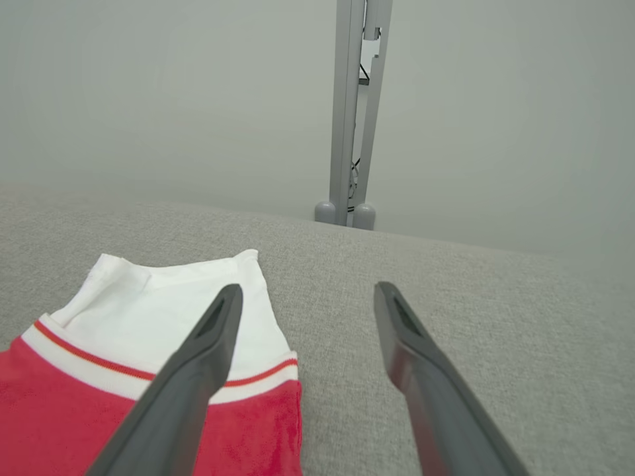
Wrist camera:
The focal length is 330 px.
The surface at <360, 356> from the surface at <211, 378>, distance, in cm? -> 11.9
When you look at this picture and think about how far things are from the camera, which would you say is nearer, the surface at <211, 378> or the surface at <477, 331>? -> surface at <211, 378>
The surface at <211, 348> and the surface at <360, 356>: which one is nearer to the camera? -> surface at <211, 348>
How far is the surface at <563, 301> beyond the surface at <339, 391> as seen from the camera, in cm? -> 6.5
